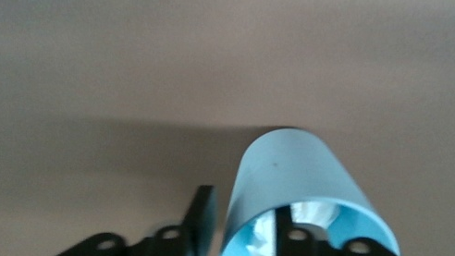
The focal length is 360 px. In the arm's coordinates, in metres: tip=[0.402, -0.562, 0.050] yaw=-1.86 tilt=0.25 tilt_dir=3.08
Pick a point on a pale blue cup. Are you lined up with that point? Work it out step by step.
Pale blue cup: at (288, 166)
Where the gripper would land: (242, 164)
Offset right in the image ≈ 0.021 m
Offset up in the image ≈ 0.023 m
Image right, in the arm's axes = (cos(yaw), sin(yaw)) = (cos(-1.86), sin(-1.86)) = (-0.285, -0.958)
Image up, in the arm's axes = (-sin(yaw), cos(yaw)) = (0.958, -0.285)
Move = offset right · image right + offset up · image up = 0.021 · (-0.285, -0.958) + 0.023 · (0.958, -0.285) = (0.016, -0.027) m
Goal = tip + move = (0.402, -0.562) + (0.016, -0.027) = (0.418, -0.589) m
Distance to move = √(0.016² + (-0.027)²) = 0.031 m
Lined up (within 0.02 m)? 0.031 ≥ 0.02, so no
